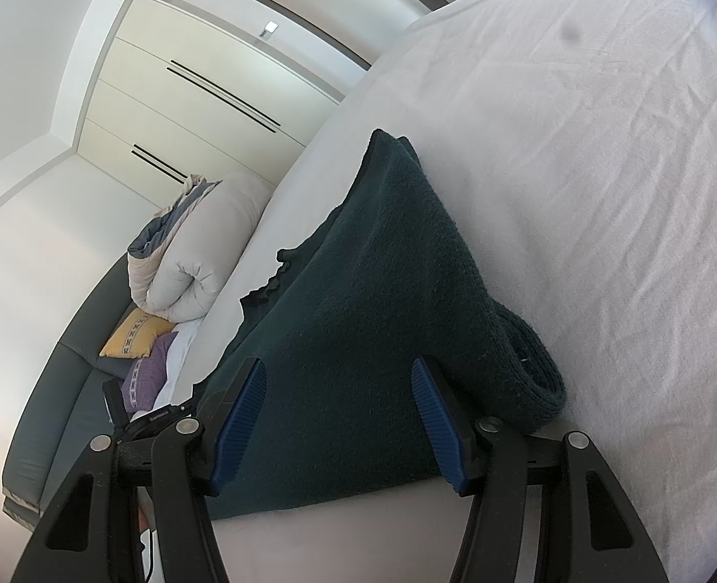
- Tell me the distance from the viewpoint to point x=86, y=414. Answer in a sentence.
- The estimated depth of point x=86, y=414 from the camera is 3.9 feet.
- Tell me the distance from the viewpoint to point x=75, y=337. Answer in a sentence.
- The estimated depth of point x=75, y=337 from the camera is 4.5 feet.
- Tell me the distance from the viewpoint to point x=157, y=135. Answer in a sentence.
- The estimated depth of point x=157, y=135 from the camera is 7.3 feet.
